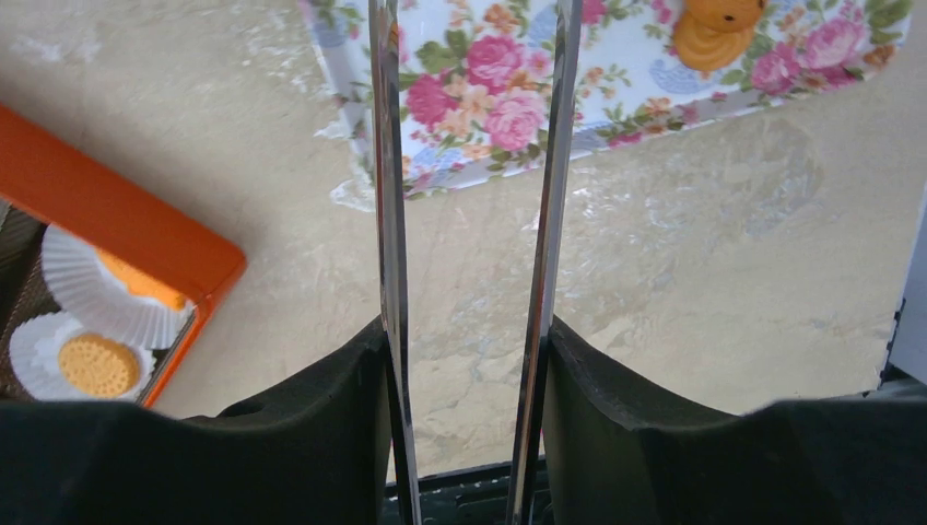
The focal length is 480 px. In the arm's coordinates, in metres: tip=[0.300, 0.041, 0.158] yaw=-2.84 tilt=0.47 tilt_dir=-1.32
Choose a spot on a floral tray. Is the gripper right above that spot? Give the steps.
Floral tray: pixel (474, 43)
Going straight down, the gripper lands at: (463, 192)
Gap right in the image ≈ 0.008 m
Gap up in the image ≈ 0.081 m
Image right, in the arm's axes = (cos(yaw), sin(yaw)) = (cos(-2.84), sin(-2.84)) = (-0.955, -0.297)
Image up, in the arm's axes = (-sin(yaw), cos(yaw)) = (0.297, -0.955)
Move = gap right × image right + gap up × image up = 0.008 × (-0.955, -0.297) + 0.081 × (0.297, -0.955) = (0.016, -0.080) m
Target = tip + move = (0.300, 0.041) + (0.016, -0.080) = (0.316, -0.039) m
Distance to move = √(0.016² + (-0.080)²) = 0.082 m
Lined up (within 0.02 m)? 0.082 ≥ 0.02, so no
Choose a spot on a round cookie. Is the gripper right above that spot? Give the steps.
Round cookie: pixel (97, 363)
Going straight down, the gripper lands at: (463, 192)
Gap right in the image ≈ -0.243 m
Gap up in the image ≈ -0.108 m
Image right, in the arm's axes = (cos(yaw), sin(yaw)) = (cos(-2.84), sin(-2.84)) = (-0.955, -0.297)
Image up, in the arm's axes = (-sin(yaw), cos(yaw)) = (0.297, -0.955)
Move = gap right × image right + gap up × image up = -0.243 × (-0.955, -0.297) + (-0.108) × (0.297, -0.955) = (0.200, 0.175) m
Target = tip + move = (0.300, 0.041) + (0.200, 0.175) = (0.500, 0.216) m
Distance to move = √(0.200² + 0.175²) = 0.266 m
Lined up (within 0.02 m)? 0.266 ≥ 0.02, so no
